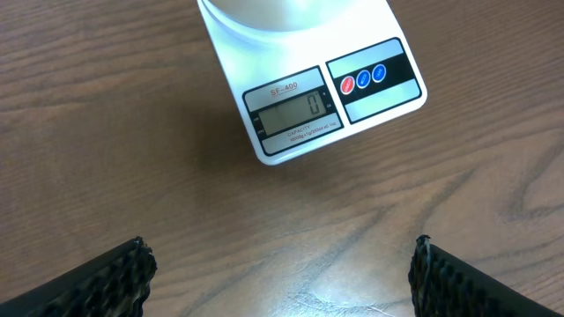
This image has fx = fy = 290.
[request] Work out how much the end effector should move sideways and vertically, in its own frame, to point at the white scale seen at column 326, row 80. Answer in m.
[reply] right 0.035 / up 0.027
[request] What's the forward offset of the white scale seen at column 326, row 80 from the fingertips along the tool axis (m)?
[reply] 0.166
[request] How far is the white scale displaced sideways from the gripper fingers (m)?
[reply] right 0.035
